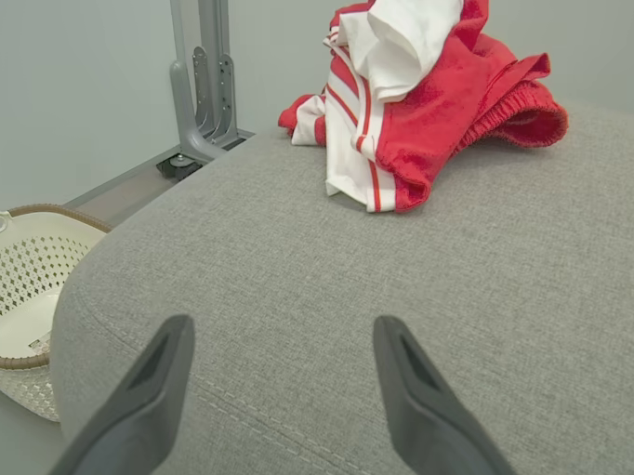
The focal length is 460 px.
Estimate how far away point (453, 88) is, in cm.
28.3
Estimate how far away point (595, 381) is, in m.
0.20
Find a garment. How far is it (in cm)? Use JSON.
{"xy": [461, 95], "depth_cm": 28.2}
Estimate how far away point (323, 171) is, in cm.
32.7
